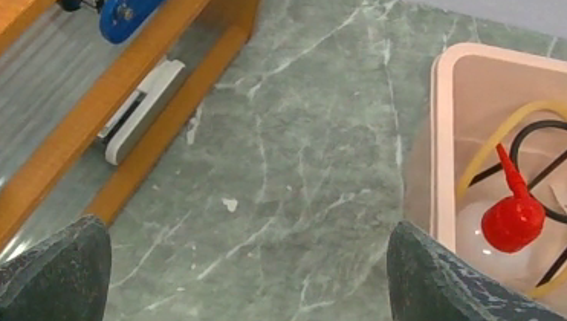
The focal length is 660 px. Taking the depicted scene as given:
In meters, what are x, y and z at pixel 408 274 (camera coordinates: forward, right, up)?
(0.125, 0.024, -0.021)

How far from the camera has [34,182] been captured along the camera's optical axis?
0.37 m

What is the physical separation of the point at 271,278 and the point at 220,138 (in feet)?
0.43

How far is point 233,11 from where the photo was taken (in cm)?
59.0

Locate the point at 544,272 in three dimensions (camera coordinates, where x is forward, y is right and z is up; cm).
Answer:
(53.3, 21.0, -9.0)

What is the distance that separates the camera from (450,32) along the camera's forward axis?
0.68 meters

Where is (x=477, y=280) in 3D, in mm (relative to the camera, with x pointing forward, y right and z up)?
(106, 31, -19)

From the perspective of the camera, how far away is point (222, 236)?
539mm

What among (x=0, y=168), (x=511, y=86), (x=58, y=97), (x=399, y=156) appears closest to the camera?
(x=0, y=168)

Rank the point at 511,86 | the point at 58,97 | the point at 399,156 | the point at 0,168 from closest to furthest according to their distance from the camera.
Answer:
the point at 0,168, the point at 58,97, the point at 511,86, the point at 399,156

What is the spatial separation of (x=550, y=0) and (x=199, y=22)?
1.166 feet

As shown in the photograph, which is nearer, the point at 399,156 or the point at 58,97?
the point at 58,97

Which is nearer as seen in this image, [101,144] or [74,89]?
[74,89]

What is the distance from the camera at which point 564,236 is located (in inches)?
22.25

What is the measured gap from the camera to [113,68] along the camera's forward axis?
0.41 m

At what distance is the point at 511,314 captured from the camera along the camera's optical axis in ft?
0.30

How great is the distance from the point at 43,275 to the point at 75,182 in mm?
446

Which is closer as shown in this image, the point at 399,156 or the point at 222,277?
the point at 222,277

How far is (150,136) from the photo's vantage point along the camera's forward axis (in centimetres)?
54.3

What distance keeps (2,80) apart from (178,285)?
0.686ft

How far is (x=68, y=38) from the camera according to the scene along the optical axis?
0.41m

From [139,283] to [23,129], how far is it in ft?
0.56

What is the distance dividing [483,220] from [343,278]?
0.14 m
